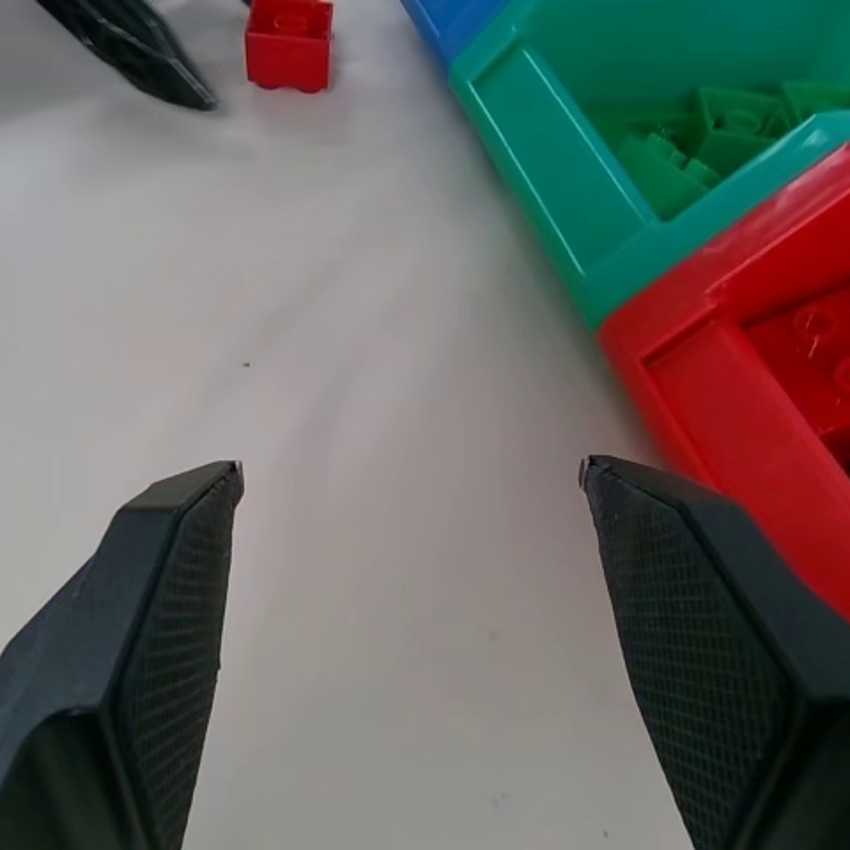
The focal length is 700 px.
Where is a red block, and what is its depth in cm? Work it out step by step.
Position in the image: (287, 30)
Edge pixels: (244, 44), (329, 47)
Apparent span = √((329 - 244)² + (47 - 44)²) = 85 px
Physical span ≈ 3.2 cm
Depth = focal length × physical span / apparent span = 700 × 3.2 / 85 = 26.4 cm
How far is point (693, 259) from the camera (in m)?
0.172
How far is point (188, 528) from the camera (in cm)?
7.6
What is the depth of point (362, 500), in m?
0.182
